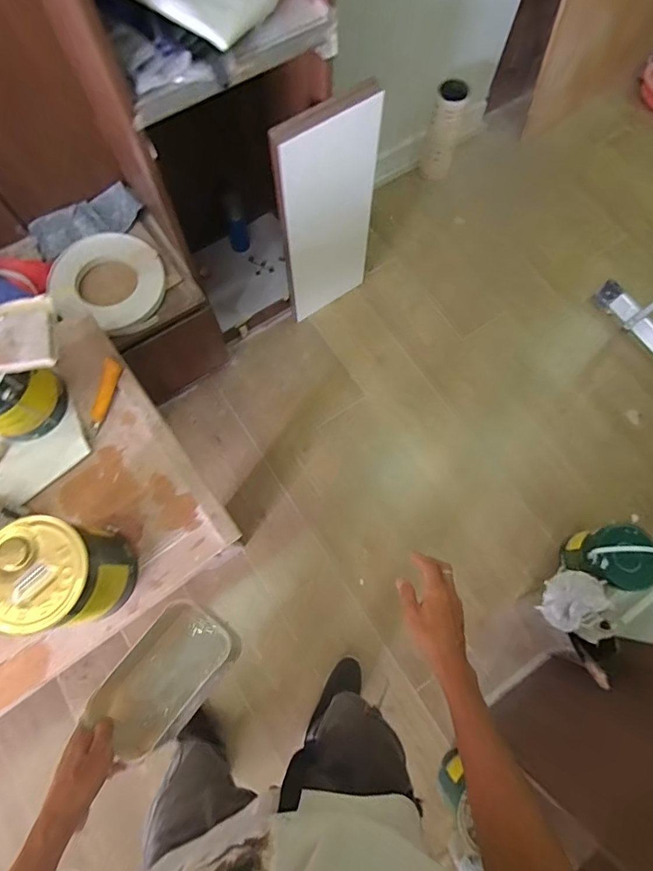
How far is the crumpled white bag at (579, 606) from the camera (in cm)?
111.1
